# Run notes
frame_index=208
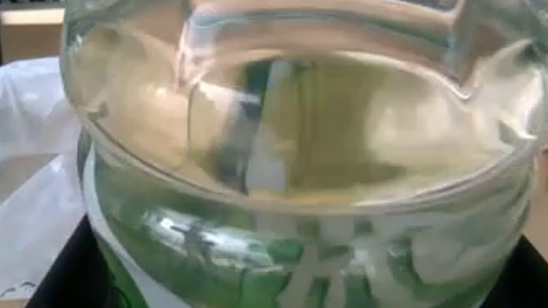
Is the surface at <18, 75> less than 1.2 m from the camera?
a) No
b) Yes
b) Yes
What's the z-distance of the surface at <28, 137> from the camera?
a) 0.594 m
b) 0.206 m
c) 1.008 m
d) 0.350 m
a) 0.594 m
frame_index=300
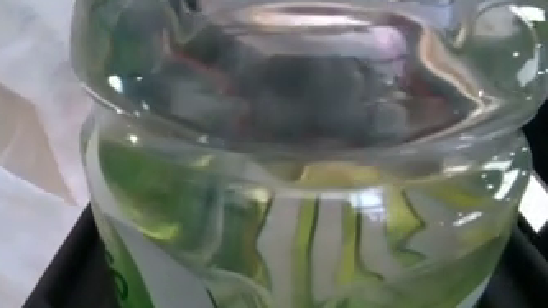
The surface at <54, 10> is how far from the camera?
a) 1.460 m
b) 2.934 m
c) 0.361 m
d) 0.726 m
c) 0.361 m
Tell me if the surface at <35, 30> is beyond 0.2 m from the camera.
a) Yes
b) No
a) Yes
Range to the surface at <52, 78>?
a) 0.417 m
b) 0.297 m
a) 0.417 m
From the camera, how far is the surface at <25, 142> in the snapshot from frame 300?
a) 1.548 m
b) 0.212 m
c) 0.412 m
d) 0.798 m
c) 0.412 m
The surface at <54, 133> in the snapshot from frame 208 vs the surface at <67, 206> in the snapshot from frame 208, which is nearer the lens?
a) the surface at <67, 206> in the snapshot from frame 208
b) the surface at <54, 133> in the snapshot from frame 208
a) the surface at <67, 206> in the snapshot from frame 208
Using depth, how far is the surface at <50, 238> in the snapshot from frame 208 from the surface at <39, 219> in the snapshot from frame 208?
0.015 m.
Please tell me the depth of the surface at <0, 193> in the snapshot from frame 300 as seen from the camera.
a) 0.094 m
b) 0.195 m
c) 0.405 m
b) 0.195 m
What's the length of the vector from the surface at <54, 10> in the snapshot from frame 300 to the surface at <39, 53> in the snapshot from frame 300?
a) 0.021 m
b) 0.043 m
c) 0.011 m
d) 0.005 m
b) 0.043 m
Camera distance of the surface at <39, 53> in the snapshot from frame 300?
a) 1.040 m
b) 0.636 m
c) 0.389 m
c) 0.389 m
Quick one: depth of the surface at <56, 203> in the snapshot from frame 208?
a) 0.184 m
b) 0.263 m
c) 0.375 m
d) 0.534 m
c) 0.375 m
